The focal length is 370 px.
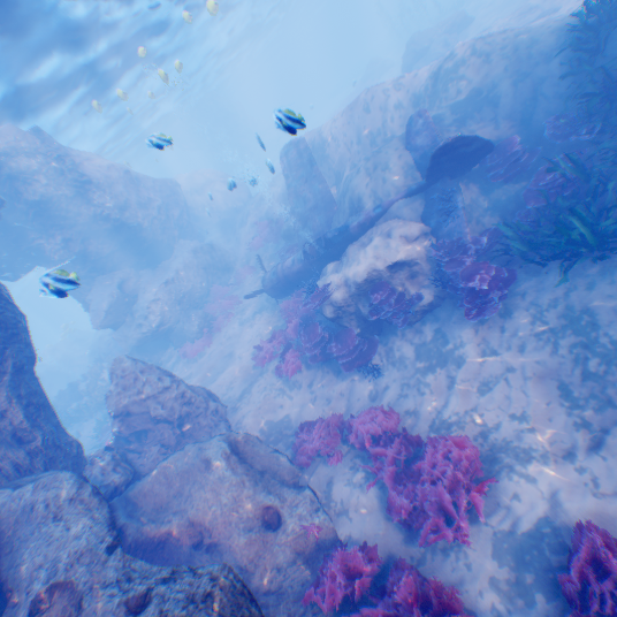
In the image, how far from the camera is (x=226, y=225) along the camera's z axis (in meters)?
31.8

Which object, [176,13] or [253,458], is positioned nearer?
[253,458]

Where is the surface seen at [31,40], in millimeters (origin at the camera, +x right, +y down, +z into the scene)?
(-10089, -9780, 13333)

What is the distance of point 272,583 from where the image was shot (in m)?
6.74

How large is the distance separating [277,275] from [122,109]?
22.7 metres

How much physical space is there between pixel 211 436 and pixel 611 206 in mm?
10619

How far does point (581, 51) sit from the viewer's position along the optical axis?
8622 mm

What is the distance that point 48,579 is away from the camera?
542 cm

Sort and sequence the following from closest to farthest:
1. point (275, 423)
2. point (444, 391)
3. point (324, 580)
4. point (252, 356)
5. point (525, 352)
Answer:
1. point (324, 580)
2. point (525, 352)
3. point (444, 391)
4. point (275, 423)
5. point (252, 356)

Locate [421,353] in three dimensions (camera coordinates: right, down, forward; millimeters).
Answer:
(3217, 1272, 10399)

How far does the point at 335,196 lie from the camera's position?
55.5 ft

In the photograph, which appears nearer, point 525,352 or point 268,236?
point 525,352

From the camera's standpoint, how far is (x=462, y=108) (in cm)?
1172

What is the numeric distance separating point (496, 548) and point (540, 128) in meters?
10.4

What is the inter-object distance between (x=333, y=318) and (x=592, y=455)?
7352mm

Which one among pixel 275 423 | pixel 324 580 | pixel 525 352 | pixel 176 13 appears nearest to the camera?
pixel 324 580

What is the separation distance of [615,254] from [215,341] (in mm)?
16184

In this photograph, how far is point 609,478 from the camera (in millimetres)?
5698

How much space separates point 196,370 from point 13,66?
13829 mm

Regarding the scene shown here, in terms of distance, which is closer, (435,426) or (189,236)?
(435,426)

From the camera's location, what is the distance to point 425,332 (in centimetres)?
1061

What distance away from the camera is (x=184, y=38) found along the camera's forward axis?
2611 centimetres

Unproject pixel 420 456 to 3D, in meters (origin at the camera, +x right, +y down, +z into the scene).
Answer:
(2.28, 2.99, 7.53)
